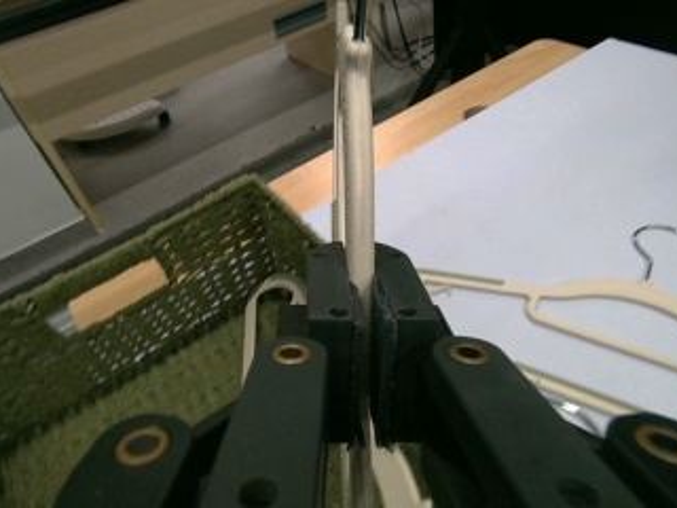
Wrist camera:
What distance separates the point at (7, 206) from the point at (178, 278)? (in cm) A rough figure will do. 119 centimeters.
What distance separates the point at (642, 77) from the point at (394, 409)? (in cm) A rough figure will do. 70 centimeters.
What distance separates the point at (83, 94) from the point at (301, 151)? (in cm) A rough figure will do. 72 centimeters.
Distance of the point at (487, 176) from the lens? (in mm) 503 millimeters.
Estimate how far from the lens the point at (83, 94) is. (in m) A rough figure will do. 1.23 meters.
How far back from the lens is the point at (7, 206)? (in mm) 1213 millimeters.
